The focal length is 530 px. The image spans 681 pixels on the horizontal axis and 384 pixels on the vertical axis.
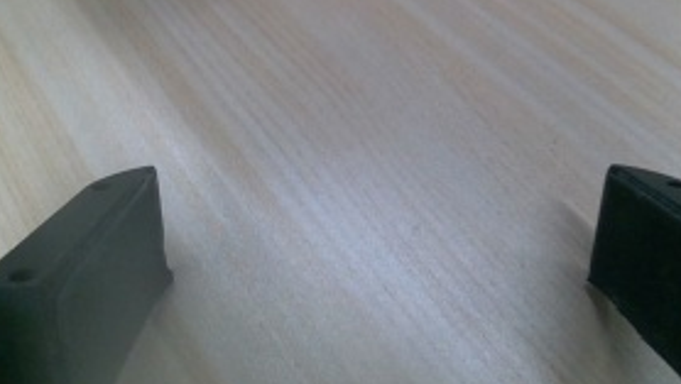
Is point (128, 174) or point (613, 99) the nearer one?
point (128, 174)

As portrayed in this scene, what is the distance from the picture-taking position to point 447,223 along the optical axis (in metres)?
0.106

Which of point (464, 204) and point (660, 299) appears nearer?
point (660, 299)

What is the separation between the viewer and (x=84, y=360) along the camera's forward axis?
6.6 centimetres

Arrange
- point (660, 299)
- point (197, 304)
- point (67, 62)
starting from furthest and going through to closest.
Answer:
point (67, 62)
point (197, 304)
point (660, 299)

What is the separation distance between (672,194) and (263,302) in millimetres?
69

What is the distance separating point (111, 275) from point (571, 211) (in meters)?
0.085

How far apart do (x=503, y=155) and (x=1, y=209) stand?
104 millimetres

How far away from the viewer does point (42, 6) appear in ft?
0.421

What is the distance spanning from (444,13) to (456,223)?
5.4cm

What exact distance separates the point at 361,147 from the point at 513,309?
4.3cm

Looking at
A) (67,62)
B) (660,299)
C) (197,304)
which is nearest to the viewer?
(660,299)

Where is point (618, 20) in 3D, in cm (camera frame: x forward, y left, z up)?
(12.7, -6.7, 4.1)

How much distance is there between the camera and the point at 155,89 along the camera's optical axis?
0.119 m

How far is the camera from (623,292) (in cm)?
8.6

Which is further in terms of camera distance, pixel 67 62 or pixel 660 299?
pixel 67 62

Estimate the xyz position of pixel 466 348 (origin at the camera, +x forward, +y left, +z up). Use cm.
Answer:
(9.7, -2.3, -2.8)

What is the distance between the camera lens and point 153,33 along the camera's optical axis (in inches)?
4.93

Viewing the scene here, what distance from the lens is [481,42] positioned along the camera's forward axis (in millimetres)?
124

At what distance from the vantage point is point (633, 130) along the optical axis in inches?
4.52

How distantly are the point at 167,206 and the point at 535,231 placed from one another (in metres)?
0.073

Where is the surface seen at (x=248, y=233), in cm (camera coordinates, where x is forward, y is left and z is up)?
(10.5, 1.8, -0.8)

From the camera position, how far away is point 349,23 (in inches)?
4.98
